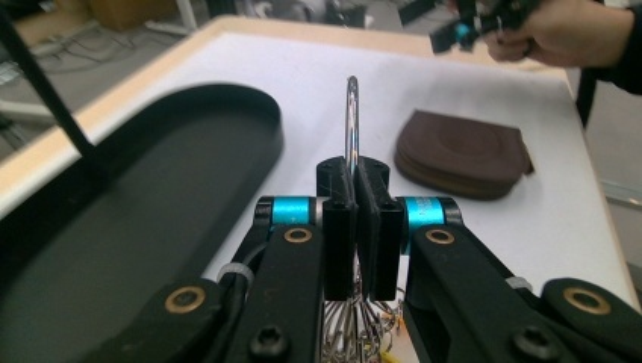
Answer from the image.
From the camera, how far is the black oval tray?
~24.9 cm
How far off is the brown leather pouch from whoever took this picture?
~27.5 cm
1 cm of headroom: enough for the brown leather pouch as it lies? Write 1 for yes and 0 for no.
0
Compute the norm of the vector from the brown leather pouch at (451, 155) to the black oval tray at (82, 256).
~30.3 cm
